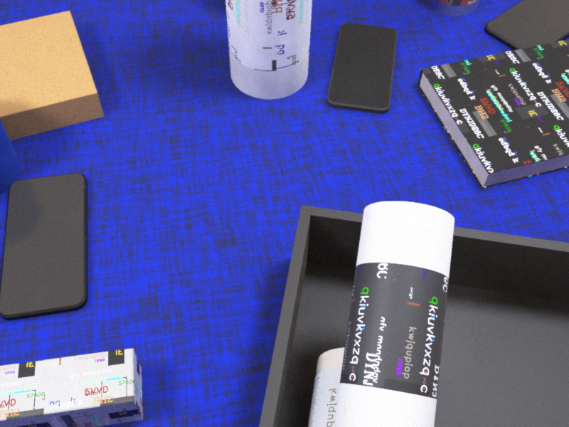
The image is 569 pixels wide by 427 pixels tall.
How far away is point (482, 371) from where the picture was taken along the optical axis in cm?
52.2

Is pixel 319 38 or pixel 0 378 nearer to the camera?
pixel 0 378

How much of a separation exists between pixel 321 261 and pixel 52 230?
24.7cm

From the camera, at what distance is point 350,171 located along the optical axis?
651 millimetres

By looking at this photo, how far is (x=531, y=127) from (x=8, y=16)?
62.3 centimetres

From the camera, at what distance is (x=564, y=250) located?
50.8 centimetres

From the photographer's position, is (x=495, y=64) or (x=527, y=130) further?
(x=495, y=64)

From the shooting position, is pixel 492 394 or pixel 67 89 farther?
pixel 67 89

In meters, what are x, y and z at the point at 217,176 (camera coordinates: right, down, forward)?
(-0.067, -0.037, 0.645)

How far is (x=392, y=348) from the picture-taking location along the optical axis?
0.38 metres

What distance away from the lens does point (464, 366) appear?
1.722ft

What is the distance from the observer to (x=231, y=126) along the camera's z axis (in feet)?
2.25

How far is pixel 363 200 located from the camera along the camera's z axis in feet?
2.07

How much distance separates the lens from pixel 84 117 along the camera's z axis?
2.237 feet

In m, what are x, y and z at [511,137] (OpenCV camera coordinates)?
(0.228, -0.076, 0.649)

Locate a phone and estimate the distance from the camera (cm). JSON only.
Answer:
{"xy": [363, 68], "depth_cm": 73.2}

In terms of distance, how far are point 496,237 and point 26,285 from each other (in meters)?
0.40

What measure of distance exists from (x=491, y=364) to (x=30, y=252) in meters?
0.41
